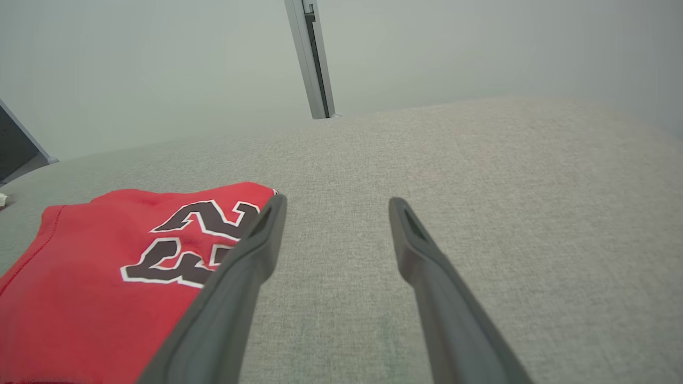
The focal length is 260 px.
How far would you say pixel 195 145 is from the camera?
1.303ft

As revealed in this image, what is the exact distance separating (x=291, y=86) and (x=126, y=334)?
0.623 meters

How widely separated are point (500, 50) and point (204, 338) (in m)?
0.744

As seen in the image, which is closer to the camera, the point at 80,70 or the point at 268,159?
the point at 268,159

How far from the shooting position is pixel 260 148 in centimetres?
34.2

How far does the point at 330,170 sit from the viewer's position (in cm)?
26.9

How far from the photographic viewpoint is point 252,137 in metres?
0.384

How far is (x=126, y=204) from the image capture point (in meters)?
0.221

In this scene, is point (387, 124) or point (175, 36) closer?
point (387, 124)

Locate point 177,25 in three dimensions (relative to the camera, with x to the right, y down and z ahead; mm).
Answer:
(-379, -378, 595)

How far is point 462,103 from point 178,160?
411 mm

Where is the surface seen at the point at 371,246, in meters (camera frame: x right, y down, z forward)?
(0.022, 0.042, 0.187)

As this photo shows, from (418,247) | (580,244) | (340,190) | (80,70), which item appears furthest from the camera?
(80,70)

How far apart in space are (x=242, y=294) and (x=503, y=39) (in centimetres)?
73.0

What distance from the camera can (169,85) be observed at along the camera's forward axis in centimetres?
68.5

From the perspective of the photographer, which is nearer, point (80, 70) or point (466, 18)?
point (466, 18)

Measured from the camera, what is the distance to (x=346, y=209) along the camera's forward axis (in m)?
0.220

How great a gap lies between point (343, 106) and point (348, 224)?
0.552 metres

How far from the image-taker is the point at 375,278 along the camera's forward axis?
168mm

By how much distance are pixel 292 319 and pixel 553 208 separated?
0.200 metres

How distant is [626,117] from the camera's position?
0.280m

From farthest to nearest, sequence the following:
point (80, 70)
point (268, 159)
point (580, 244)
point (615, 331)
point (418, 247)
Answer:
point (80, 70) > point (268, 159) > point (580, 244) > point (615, 331) > point (418, 247)

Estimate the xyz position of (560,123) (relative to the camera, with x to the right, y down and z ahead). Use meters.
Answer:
(0.246, -0.072, 0.285)
